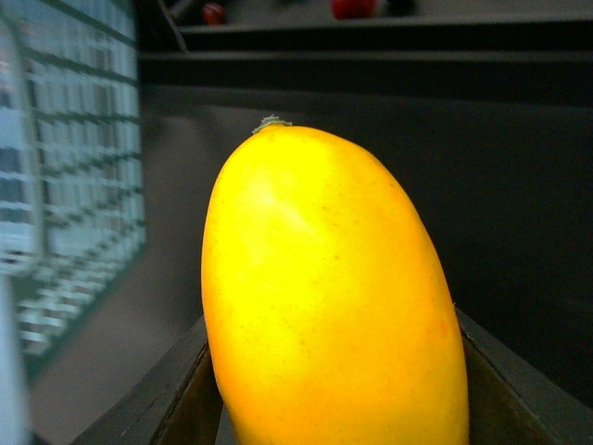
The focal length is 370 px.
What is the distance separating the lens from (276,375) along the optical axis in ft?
0.211

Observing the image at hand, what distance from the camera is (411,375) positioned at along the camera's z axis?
0.066 m

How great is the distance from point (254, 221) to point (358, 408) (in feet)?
0.124

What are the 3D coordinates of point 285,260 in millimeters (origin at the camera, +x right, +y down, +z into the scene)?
(-2, 6, 66)

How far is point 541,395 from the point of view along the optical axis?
6.5 cm

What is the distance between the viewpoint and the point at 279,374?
0.064 meters

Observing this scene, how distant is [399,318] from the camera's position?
0.220ft

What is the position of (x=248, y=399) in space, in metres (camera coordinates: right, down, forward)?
(-0.009, 0.031, 0.066)

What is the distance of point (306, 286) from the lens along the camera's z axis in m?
0.064

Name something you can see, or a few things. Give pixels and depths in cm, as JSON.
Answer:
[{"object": "mango", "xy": [334, 279], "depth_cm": 6.4}]

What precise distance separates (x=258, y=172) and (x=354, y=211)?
0.020 m

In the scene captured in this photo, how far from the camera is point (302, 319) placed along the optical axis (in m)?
0.064

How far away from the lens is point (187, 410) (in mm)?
66

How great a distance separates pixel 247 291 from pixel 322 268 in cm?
1.5
